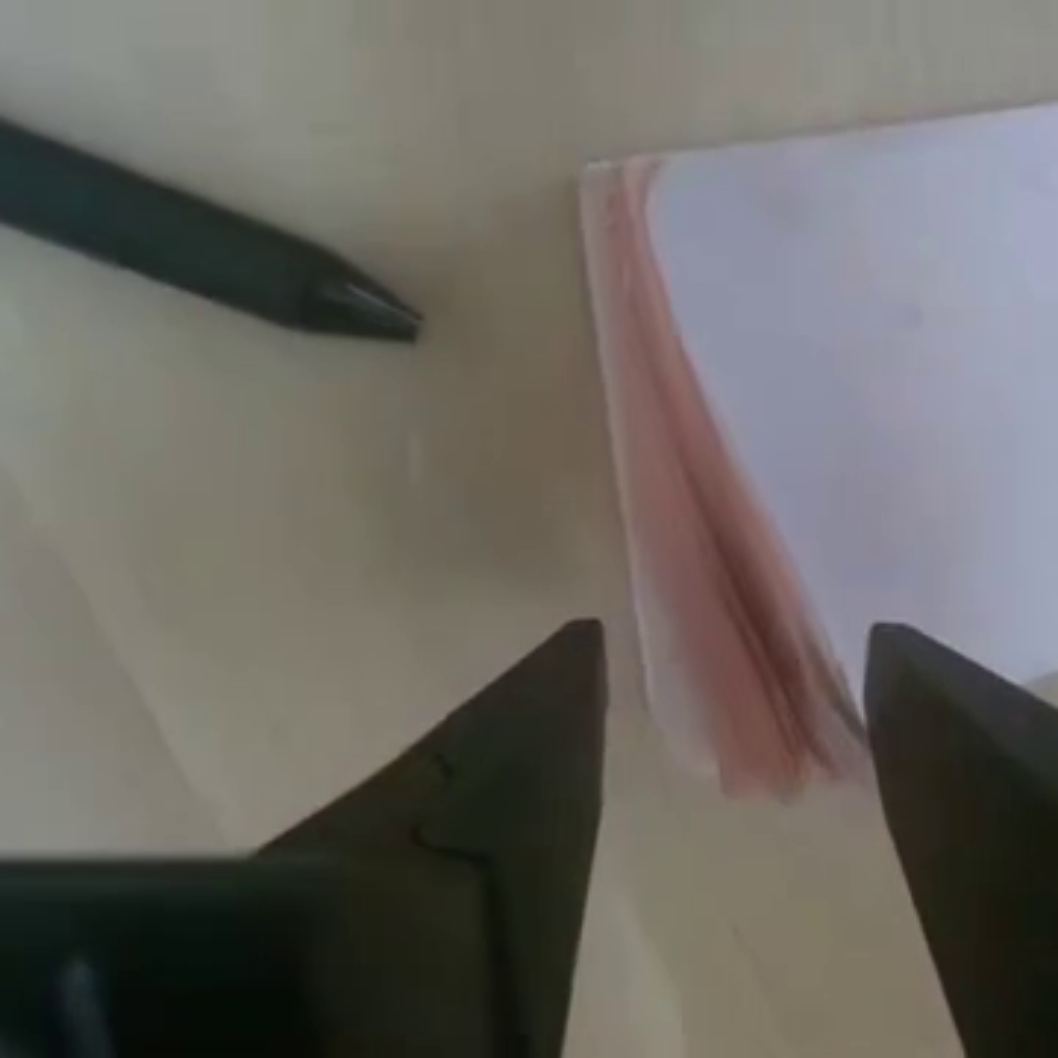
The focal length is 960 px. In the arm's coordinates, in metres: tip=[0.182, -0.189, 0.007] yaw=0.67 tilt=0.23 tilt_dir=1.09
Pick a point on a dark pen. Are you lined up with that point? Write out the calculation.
Dark pen: pixel (22, 189)
Spot straight below the gripper: (690, 647)
Offset right in the image ≈ -0.069 m
Offset up in the image ≈ 0.053 m
Image right, in the arm's axes = (cos(yaw), sin(yaw)) = (cos(0.67), sin(0.67)) = (0.784, 0.621)
Image up, in the arm's axes = (-sin(yaw), cos(yaw)) = (-0.621, 0.784)
Move = offset right * image right + offset up * image up = -0.069 * (0.784, 0.621) + 0.053 * (-0.621, 0.784) = (-0.087, -0.001) m
Target = tip + move = (0.182, -0.189) + (-0.087, -0.001) = (0.095, -0.190) m
Distance to move = sqrt((-0.087)^2 + (-0.001)^2) = 0.087 m
Lined up (within 0.02 m)? 0.087 >= 0.02, so no
